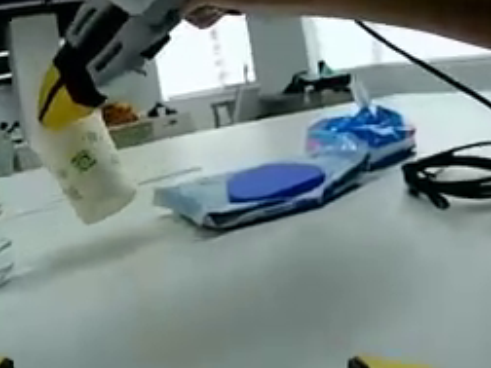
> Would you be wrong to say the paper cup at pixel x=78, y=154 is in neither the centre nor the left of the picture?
yes
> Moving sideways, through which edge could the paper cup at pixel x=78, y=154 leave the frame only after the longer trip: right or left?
right
